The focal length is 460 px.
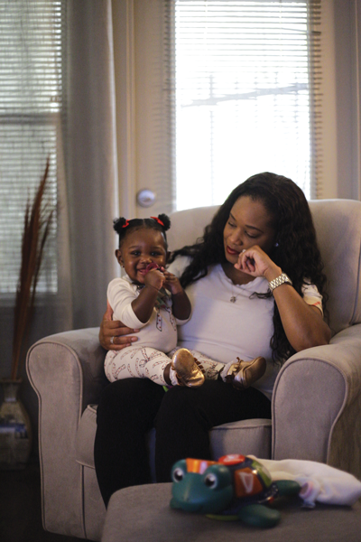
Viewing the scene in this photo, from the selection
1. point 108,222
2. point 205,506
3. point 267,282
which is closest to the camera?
point 205,506

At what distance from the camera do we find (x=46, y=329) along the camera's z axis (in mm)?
2365

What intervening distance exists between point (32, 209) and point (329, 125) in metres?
1.66

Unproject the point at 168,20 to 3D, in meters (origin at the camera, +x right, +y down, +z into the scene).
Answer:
(-0.07, -1.35, 2.49)

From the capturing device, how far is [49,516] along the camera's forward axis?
137 cm

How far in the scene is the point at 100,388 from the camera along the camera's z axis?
4.81 feet

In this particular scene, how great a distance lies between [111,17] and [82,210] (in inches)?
38.7

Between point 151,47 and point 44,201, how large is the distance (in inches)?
39.9

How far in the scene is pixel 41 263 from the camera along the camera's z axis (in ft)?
7.79

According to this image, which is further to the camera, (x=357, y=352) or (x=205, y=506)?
(x=357, y=352)

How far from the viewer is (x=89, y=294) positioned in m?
2.36

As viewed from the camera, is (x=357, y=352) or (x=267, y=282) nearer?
(x=357, y=352)

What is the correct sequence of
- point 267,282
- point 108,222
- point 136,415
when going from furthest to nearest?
point 108,222, point 267,282, point 136,415

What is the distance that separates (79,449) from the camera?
4.21 ft

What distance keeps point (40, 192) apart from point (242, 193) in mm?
1126

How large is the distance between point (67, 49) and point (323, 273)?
169cm

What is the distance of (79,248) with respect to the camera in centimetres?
236

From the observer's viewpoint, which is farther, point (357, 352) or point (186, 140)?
point (186, 140)

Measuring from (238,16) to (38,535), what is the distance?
2.58 m

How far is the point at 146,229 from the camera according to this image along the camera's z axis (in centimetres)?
152

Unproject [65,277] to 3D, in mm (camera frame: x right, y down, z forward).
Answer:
(-580, 34, 2332)

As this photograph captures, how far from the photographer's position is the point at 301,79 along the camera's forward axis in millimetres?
2531

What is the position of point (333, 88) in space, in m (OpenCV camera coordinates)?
(0.84, -1.00, 2.54)
